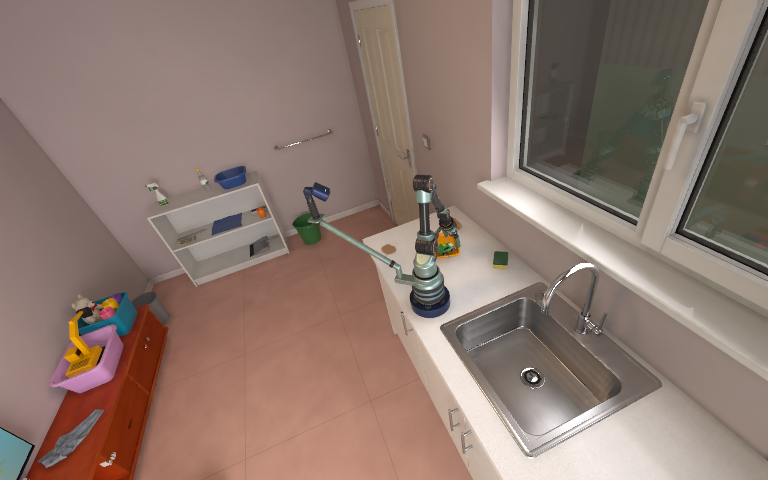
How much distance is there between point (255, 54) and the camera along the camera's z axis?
9.507 ft

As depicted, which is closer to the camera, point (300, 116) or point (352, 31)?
point (352, 31)

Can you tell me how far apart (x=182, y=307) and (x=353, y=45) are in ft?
9.551

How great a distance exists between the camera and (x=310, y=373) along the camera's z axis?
7.710 feet

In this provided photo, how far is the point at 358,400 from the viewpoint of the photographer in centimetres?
212.5

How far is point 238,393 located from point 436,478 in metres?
1.445

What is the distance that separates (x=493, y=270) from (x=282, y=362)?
174.8 cm

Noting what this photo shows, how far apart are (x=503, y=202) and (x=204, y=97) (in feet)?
9.210

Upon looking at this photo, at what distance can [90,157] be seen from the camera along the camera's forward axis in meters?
2.860

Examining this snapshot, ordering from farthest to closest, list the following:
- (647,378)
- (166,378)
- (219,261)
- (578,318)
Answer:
(219,261) > (166,378) > (578,318) > (647,378)

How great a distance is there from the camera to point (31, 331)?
204.9 centimetres

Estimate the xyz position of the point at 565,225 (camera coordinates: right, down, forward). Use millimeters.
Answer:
(677, -54, 1231)

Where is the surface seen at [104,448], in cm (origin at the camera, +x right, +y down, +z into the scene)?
(-155.1, 115.7, 183.0)

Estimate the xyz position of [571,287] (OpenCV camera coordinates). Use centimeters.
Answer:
(74.7, 18.9, 131.5)

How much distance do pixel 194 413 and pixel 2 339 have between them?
1.134 meters

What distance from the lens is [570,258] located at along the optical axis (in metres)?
1.262

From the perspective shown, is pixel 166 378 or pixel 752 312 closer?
pixel 752 312

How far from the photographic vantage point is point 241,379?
2.416 meters

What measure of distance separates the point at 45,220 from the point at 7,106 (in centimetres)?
93.7

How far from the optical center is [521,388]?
1268mm

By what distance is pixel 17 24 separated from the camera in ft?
7.645

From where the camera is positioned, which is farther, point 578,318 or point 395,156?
point 395,156

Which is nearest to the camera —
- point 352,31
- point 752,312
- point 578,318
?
point 752,312
